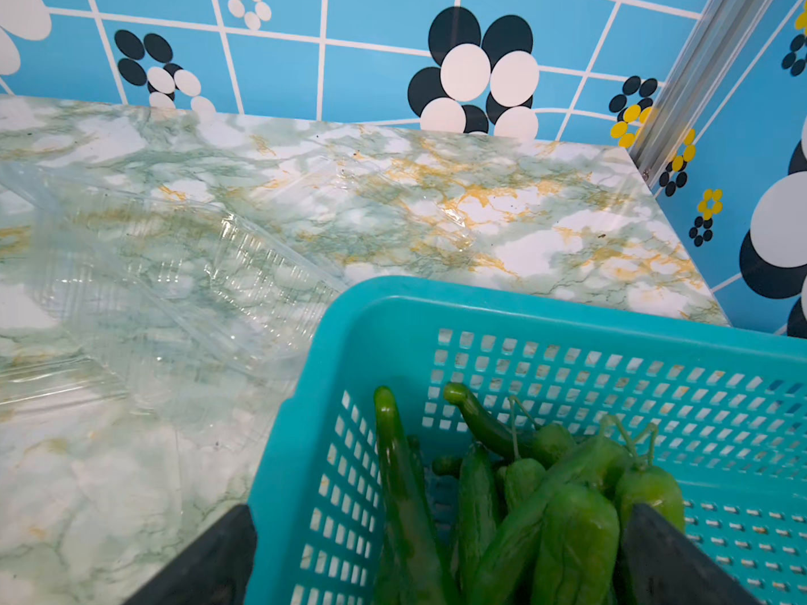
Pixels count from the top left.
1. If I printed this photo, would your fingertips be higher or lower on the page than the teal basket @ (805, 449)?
lower
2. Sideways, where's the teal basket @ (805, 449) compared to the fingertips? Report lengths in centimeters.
21.8 cm to the right
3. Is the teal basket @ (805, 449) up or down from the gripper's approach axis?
down
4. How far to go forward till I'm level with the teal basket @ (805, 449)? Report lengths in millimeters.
104 mm
